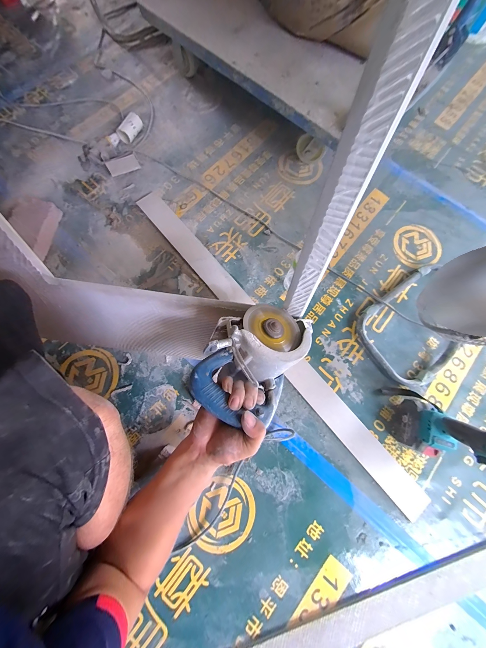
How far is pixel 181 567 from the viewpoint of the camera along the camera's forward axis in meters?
0.51

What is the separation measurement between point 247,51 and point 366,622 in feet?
5.20

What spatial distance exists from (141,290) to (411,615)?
91.9 centimetres

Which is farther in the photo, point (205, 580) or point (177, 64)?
point (177, 64)

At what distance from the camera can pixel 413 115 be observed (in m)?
0.84

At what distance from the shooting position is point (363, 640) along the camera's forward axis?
484 millimetres

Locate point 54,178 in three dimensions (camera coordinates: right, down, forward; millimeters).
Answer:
(-640, -496, 736)

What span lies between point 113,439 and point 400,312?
0.77 m

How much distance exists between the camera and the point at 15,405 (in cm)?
18.7

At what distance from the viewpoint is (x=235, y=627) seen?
0.49 metres

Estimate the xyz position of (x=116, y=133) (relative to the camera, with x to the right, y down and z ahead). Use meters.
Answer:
(-0.438, -0.660, 0.751)

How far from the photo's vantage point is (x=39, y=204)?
667mm

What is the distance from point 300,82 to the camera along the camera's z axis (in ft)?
2.19

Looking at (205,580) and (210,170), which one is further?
(210,170)

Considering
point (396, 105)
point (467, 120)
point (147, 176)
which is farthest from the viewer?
point (467, 120)

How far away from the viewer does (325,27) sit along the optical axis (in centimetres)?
67.3

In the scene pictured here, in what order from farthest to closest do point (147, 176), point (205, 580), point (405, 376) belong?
1. point (147, 176)
2. point (405, 376)
3. point (205, 580)

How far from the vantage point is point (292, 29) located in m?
0.68

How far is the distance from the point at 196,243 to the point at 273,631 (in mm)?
992

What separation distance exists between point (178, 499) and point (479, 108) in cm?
164.0

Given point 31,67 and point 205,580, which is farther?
point 31,67

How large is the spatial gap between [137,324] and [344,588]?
2.535 ft

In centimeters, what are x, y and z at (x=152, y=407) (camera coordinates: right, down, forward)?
(-24.4, 22.5, 58.7)
